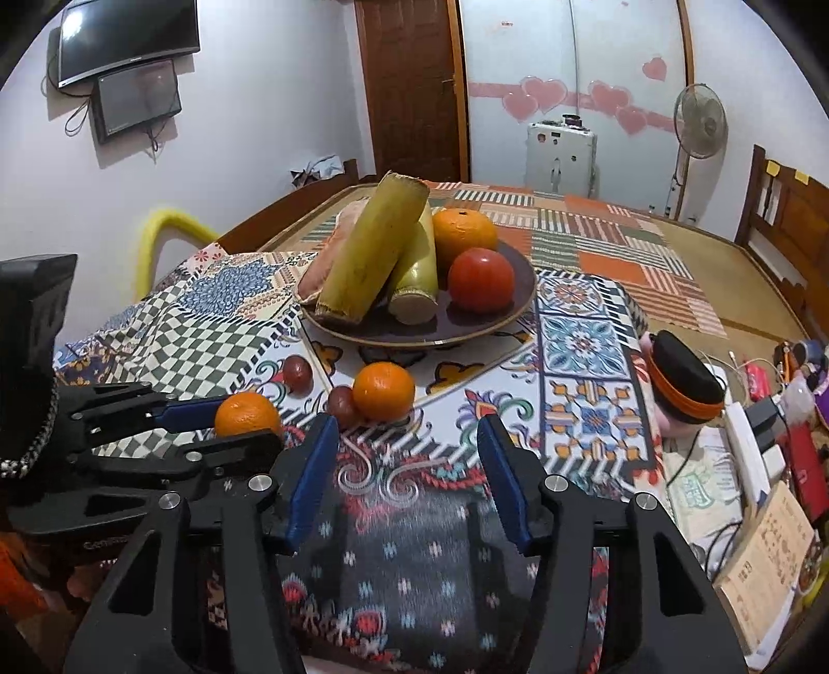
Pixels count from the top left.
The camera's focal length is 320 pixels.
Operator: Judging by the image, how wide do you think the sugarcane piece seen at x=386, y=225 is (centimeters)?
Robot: 3.6 cm.
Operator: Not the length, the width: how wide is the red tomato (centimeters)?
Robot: 4.6 cm.
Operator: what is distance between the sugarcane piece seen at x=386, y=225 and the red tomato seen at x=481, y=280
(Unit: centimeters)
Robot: 7.1 cm.
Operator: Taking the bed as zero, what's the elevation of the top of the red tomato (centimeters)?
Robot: 5.4 cm.
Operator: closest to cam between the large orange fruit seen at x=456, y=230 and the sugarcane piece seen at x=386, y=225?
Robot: The sugarcane piece.
